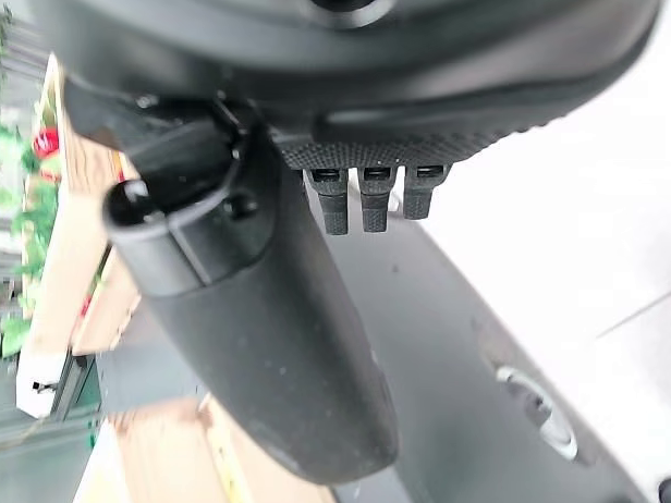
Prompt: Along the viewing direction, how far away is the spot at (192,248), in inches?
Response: 2.2

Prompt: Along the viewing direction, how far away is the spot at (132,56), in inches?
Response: 1.6

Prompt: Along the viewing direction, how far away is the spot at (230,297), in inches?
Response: 2.4

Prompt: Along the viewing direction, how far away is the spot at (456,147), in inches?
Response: 2.7

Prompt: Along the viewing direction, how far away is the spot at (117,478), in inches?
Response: 8.3

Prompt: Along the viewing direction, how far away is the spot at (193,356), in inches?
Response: 2.6

